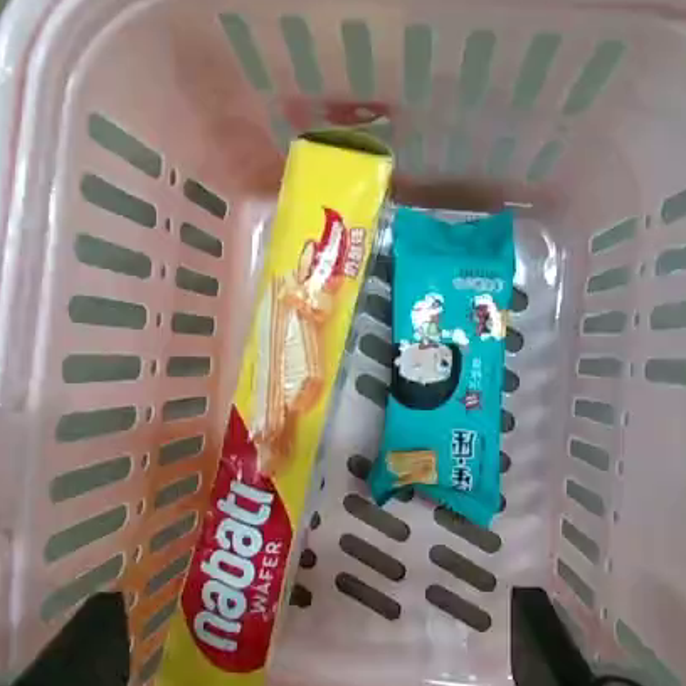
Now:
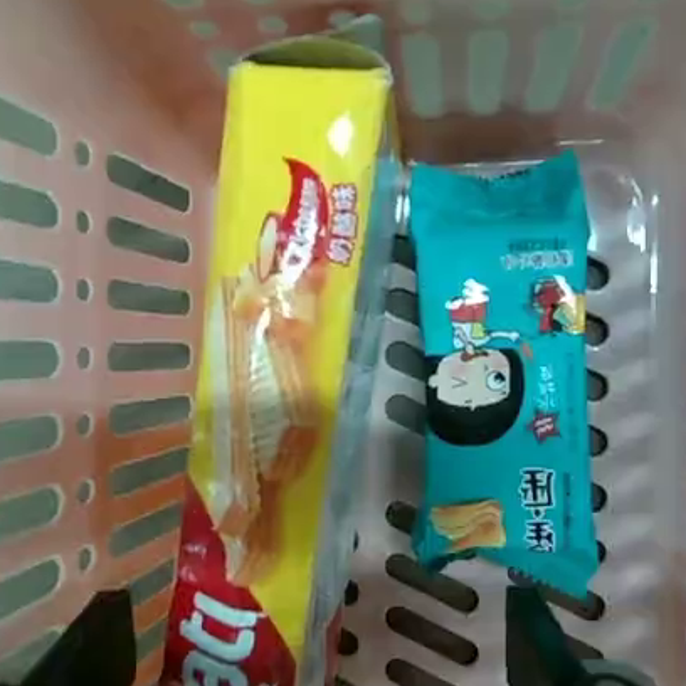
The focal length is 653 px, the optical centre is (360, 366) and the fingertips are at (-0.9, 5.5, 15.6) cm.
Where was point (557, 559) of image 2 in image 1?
[471, 498]
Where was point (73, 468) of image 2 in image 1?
[145, 396]
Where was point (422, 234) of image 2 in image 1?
[400, 257]
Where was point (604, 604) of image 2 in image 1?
[501, 541]
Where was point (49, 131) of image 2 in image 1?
[159, 162]
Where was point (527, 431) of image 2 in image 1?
[459, 403]
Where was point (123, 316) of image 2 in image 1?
[182, 293]
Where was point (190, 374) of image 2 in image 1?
[215, 340]
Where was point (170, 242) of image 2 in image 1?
[212, 242]
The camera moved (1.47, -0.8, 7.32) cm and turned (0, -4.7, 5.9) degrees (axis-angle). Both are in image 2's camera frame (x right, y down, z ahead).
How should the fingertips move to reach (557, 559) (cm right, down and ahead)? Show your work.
Match in image 1: (471, 498)
Lens distortion: small
With the camera's turn undone = (471, 498) rotated by (0, 4.7, -5.9) degrees = (540, 485)
Parallax in y = 485 − 559 = -74 px
Pixels from centre = 485 − 366 = 119 px
Depth = (focal length × move down − pixels from centre × move ahead) / parallax = (653 × (-0.8) − 119 × 7.32) / (-74) = (-522.4 − 871.08) / (-74) = -1393.48 / (-74) = 18.8 cm
Right of the camera = (x − centre x) × depth / focal length = (557 − 360) × 18.8 / 653 = 5.7 cm
Down from the camera = (y − centre y) × depth / focal length = (559 − 366) × 18.8 / 653 = 5.6 cm
From the fingertips = (right, down, depth) − fingertips = (5.7, 5.6, 18.8) − (-0.9, 5.5, 15.6) = (6.6, 0.1, 3.2) cm
Between the fingers? no
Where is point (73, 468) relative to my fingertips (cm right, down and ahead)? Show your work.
Match in image 1: (145, 396)
Lens distortion: small
With the camera's turn undone = (145, 396) rotated by (0, 4.7, -5.9) degrees = (207, 414)
Parallax in x = 207 − 73 = 134 px
Pixels from centre = 207 − 360 = -153 px
Depth = (focal length × move right − pixels from centre × move ahead) / parallax = (653 × 1.47 − (-153) × 7.32) / 134 = (959.91 − (-1119.96)) / 134 = 2079.87 / 134 = 15.5 cm
Right of the camera = (x − centre x) × depth / focal length = (73 − 360) × 15.5 / 653 = -6.8 cm
Down from the camera = (y − centre y) × depth / focal length = (468 − 366) × 15.5 / 653 = 2.4 cm
From the fingertips = (right, down, depth) − fingertips = (-6.8, 2.4, 15.5) − (-0.9, 5.5, 15.6) = (-5.9, -3.1, -0.1) cm
Between the fingers? no
